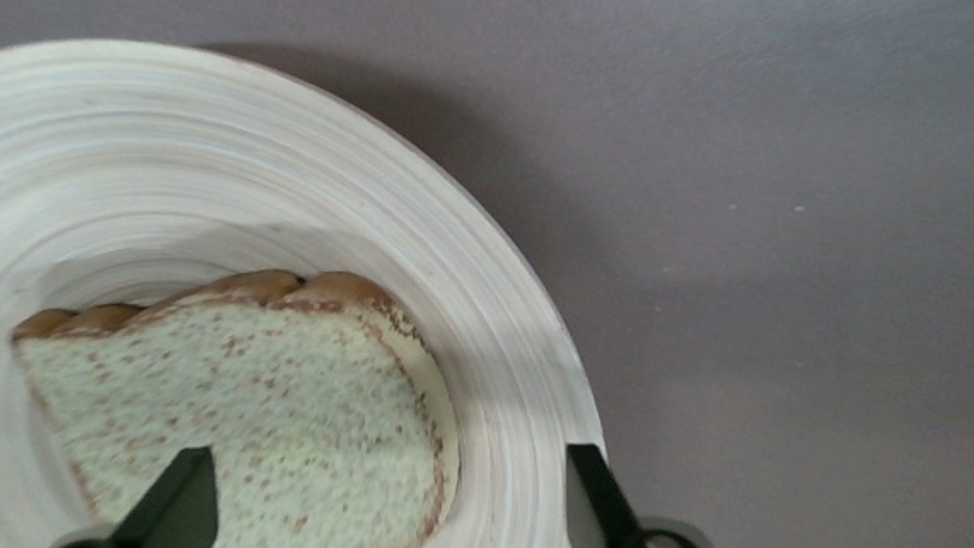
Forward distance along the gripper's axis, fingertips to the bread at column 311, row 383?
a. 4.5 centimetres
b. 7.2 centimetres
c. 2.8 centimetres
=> a.
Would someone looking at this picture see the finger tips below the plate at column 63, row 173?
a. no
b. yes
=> b.
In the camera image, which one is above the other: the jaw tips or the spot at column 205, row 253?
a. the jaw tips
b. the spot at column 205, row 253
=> b.
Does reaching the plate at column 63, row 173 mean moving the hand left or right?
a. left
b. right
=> a.
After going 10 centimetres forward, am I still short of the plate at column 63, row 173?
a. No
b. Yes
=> a.
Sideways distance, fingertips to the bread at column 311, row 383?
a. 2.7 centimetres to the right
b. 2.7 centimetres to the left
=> b.
